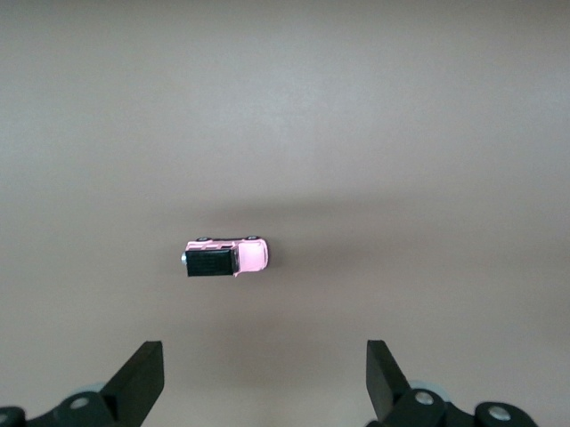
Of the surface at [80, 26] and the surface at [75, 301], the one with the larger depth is the surface at [75, 301].
